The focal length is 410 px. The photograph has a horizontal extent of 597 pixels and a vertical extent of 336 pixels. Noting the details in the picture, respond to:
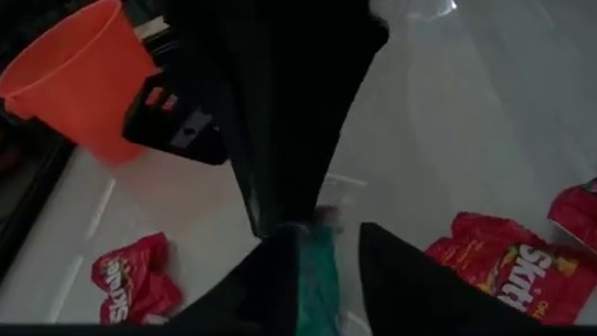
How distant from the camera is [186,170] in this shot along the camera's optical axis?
38.3 cm

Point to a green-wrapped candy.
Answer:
(316, 303)

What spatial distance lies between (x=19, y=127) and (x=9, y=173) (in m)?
0.480

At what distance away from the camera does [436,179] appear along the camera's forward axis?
0.262 meters

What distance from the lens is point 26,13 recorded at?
2987 millimetres

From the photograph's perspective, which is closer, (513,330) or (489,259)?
(513,330)

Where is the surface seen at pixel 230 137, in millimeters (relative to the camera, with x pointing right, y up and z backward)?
(-23, 10, -138)

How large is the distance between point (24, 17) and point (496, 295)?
12.088ft

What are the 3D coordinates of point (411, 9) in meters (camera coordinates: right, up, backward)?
(0.109, 0.153, -0.400)

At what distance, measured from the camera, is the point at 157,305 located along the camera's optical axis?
278 mm

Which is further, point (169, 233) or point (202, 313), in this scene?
point (169, 233)

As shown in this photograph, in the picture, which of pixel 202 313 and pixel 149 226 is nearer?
pixel 202 313

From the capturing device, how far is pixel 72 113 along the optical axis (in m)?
0.384

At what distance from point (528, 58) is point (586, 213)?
15.2cm

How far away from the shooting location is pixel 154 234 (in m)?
0.321

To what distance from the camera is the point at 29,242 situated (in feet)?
1.362

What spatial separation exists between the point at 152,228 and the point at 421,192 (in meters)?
0.223

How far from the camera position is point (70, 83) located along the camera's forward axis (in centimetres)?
36.3
